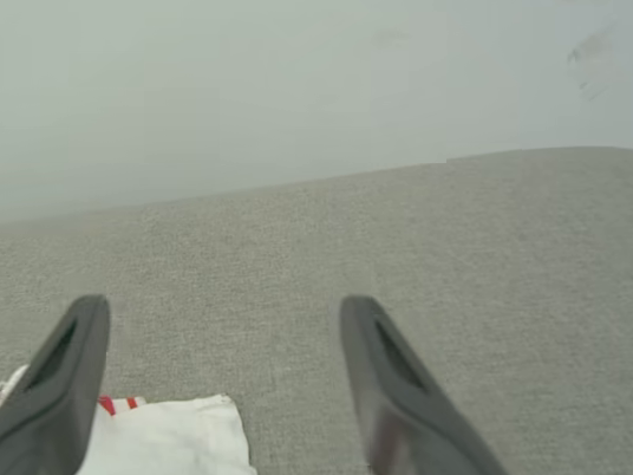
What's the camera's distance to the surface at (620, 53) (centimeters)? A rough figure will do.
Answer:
64 cm
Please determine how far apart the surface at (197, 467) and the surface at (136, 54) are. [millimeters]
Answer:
474 mm
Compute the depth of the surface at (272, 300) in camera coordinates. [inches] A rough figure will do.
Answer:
13 in
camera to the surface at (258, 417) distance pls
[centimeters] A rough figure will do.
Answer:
26 cm
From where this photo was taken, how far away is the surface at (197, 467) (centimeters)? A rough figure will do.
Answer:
21 cm
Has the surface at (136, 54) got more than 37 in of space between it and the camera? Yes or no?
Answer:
No
